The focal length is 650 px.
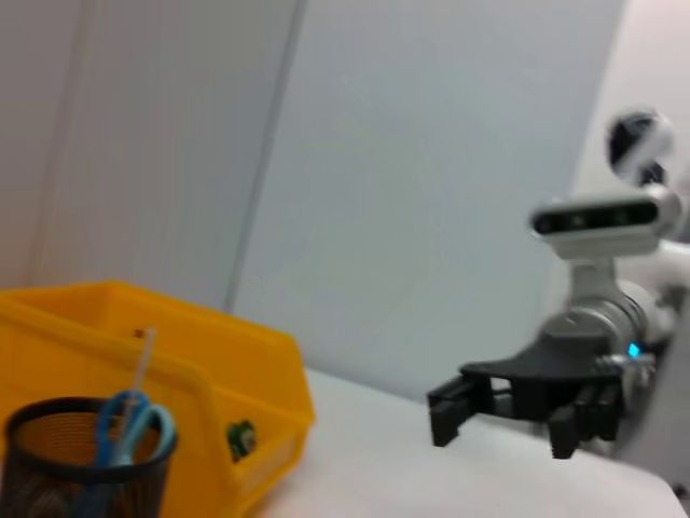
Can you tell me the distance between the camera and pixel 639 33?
2260 millimetres

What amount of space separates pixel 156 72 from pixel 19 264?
22.1 centimetres

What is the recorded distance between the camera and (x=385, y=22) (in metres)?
0.84

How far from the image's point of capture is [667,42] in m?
2.23

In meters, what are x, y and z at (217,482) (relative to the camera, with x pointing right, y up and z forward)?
(-0.075, -0.138, 0.412)

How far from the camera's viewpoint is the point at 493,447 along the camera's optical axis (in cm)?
73.7

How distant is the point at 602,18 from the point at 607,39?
25 millimetres

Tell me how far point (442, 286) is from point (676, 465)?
150.1 cm

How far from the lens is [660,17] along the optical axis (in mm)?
2238

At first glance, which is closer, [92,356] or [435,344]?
[92,356]

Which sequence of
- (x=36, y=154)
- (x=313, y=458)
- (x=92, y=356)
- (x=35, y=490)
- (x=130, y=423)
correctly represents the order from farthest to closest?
(x=313, y=458) > (x=36, y=154) > (x=92, y=356) > (x=130, y=423) > (x=35, y=490)

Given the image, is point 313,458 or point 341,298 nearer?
point 313,458

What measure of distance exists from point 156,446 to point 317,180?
0.56 meters

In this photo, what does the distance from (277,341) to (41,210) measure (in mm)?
212

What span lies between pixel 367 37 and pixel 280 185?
0.727ft

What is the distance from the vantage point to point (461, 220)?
0.83m

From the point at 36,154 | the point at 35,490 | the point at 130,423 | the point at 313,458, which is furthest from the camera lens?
the point at 313,458

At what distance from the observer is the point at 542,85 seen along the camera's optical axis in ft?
2.62

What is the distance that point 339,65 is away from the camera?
863 millimetres

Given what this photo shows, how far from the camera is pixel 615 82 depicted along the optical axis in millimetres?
2298

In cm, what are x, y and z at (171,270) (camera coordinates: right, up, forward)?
(-18.6, -1.0, 74.0)

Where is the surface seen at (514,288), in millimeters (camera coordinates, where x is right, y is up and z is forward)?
(219, -33, 815)
